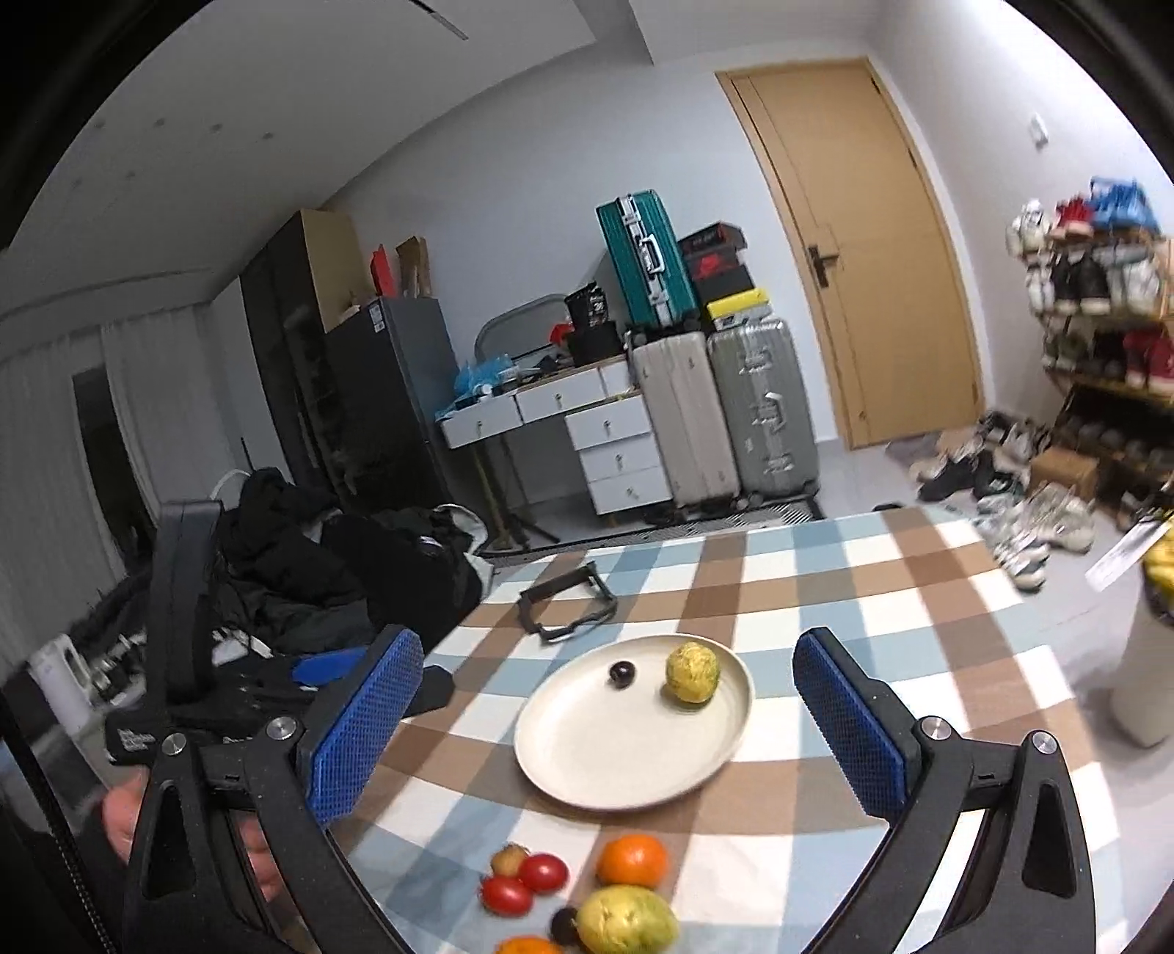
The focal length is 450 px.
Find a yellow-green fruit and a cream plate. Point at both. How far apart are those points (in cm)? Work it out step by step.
Yellow-green fruit: pixel (690, 671), depth ≈ 33.8 cm
Cream plate: pixel (601, 746), depth ≈ 33.3 cm
Offset in the image plane ≈ 9.7 cm
Depth offset = 33.8 - 33.3 = 0.5 cm
Total distance = √(offset in the image plane² + depth offset²) = √(9.7² + 0.5²) = 9.7 cm
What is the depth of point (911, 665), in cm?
29.4
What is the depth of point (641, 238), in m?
1.607
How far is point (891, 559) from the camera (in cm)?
44.1
